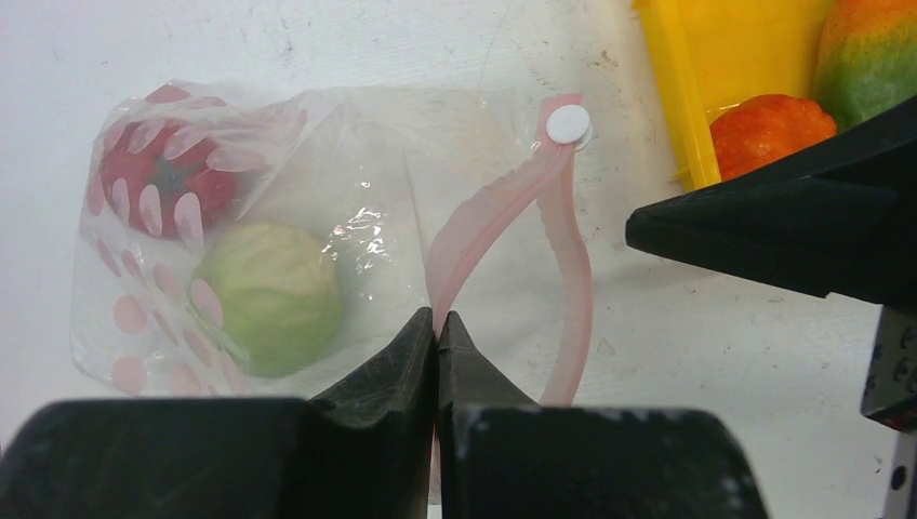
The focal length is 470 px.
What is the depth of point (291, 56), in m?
0.357
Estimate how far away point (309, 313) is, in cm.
30.0
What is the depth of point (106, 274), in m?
0.340
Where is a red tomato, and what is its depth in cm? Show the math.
Location: (180, 175)
Edges: (117, 138), (217, 220)
Span in the image = √((217 − 117)² + (220 − 138)²) = 129 px
Physical span ≈ 8.3 cm
Distance from the camera = focal length × physical span / span in the image = 470 × 8.3 / 129 = 30.2 cm
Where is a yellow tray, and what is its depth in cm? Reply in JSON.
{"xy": [733, 48], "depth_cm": 33.0}
